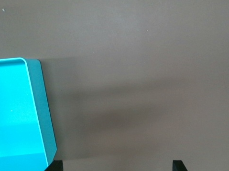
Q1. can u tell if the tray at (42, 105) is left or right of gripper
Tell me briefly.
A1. Left, no doubt.

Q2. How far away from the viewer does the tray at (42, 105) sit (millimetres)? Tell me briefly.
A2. Somewhere near 521 mm.

